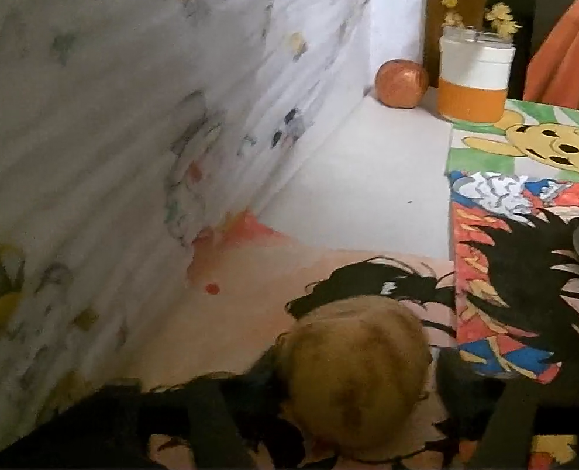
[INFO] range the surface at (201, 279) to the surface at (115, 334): 7.6 centimeters
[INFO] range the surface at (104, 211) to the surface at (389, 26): 49.4 centimeters
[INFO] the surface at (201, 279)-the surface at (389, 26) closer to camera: the surface at (201, 279)
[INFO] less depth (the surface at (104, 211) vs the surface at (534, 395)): the surface at (534, 395)
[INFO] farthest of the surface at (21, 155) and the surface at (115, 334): the surface at (115, 334)
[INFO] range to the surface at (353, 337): 12.3 centimeters
